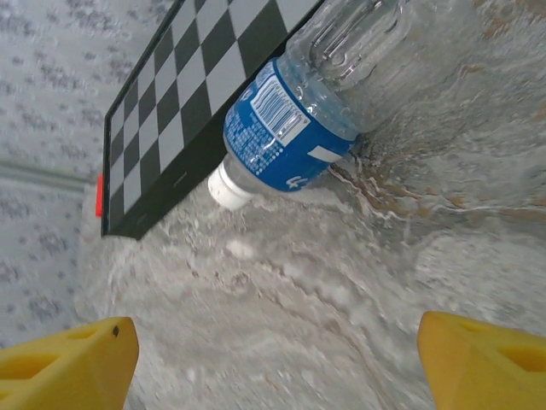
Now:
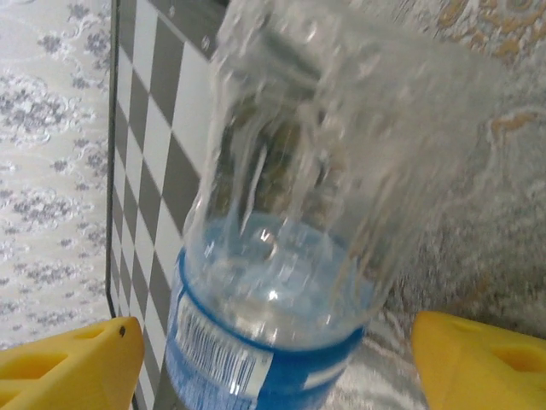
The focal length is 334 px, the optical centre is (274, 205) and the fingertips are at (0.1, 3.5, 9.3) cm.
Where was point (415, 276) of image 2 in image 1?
[385, 138]
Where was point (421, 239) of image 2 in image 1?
[399, 118]
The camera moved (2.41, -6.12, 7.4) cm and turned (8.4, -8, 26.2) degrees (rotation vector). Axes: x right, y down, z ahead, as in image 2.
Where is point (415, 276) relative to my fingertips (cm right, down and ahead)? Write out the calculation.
In image 1: (385, 138)
Lens distortion: small
Without the rotation = (385, 138) rotated by (-8.4, 8, -26.2) degrees = (402, 131)
Disparity in y = 131 - 276 = -145 px
Pixels from centre = 131 - 205 = -74 px
Depth = (focal length × move down - pixels from centre × move ahead) / disparity = (334 × (-6.12) - (-74) × 7.4) / (-145) = (-2044.08 - (-547.6)) / (-145) = -1496.48 / (-145) = 10.3 cm
Right of the camera = (x - centre x) × depth / focal length = (415 - 274) × 10.3 / 334 = 4.3 cm
Down from the camera = (y - centre y) × depth / focal length = (276 - 205) × 10.3 / 334 = 2.2 cm
Offset = (right, down, depth) - fingertips = (4.3, 2.2, 10.3) - (0.1, 3.5, 9.3) = (4.2, -1.3, 1.0) cm
Between the fingers? maybe
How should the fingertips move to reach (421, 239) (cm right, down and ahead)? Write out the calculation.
In image 1: (399, 118)
Lens distortion: small
Without the rotation = (399, 118) rotated by (-8.4, 8, -26.2) degrees = (405, 107)
Disparity in y = 107 - 239 = -132 px
Pixels from centre = 107 - 205 = -98 px
Depth = (focal length × move down - pixels from centre × move ahead) / disparity = (334 × (-6.12) - (-98) × 7.4) / (-132) = (-2044.08 - (-725.2)) / (-132) = -1318.88 / (-132) = 10.0 cm
Right of the camera = (x - centre x) × depth / focal length = (421 - 274) × 10.0 / 334 = 4.4 cm
Down from the camera = (y - centre y) × depth / focal length = (239 - 205) × 10.0 / 334 = 1.0 cm
Offset = (right, down, depth) - fingertips = (4.4, 1.0, 10.0) - (0.1, 3.5, 9.3) = (4.3, -2.5, 0.7) cm
Between the fingers? no
